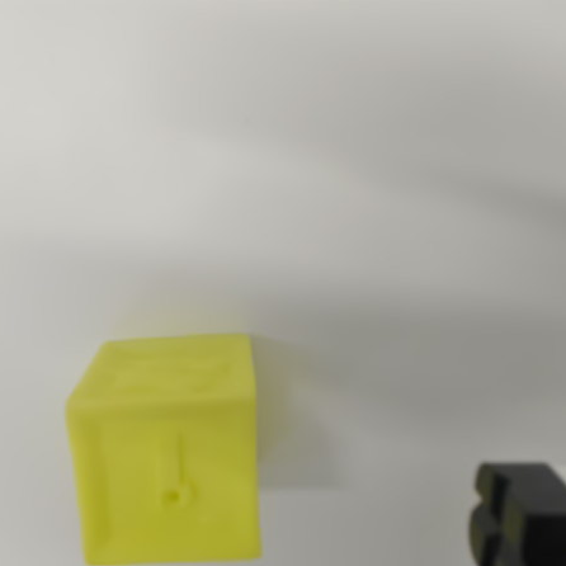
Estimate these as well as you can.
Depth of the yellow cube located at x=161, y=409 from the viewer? 0.183 m
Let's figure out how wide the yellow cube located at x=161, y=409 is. 0.053 m
